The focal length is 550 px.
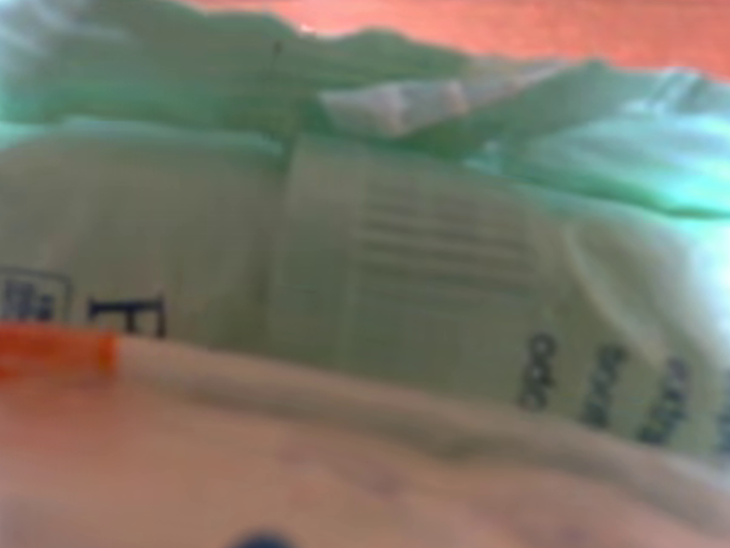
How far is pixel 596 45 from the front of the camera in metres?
0.55

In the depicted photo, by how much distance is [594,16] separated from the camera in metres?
0.56

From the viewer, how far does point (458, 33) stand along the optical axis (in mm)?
522

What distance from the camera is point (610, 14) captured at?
0.56 metres

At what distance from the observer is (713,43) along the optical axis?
58.2 centimetres

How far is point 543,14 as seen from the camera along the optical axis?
54.3 cm

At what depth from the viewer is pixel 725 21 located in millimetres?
586

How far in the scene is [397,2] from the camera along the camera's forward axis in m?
0.51
